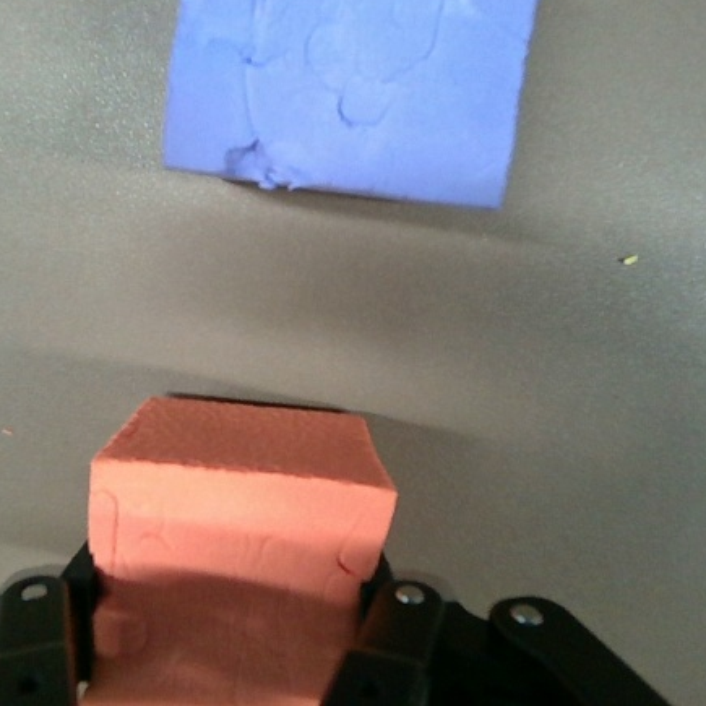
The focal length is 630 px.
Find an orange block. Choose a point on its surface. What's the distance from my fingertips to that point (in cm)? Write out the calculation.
Where the fingertips would meet: at (238, 561), depth ≈ 16.4 cm
Orange block: at (242, 518), depth ≈ 12.1 cm
Ahead = object depth - fingertip depth = 12.1 - 16.4 = -4.3 cm
Right of the fingertips ≈ 0.4 cm
Down from the fingertips ≈ -2.5 cm
Distance = √(ahead² + right² + down²) = √((-4.3)² + 0.4² + (-2.5)²) = 5.0 cm
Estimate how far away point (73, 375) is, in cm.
18.4
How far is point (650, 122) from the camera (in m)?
0.159
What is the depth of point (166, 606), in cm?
12.3
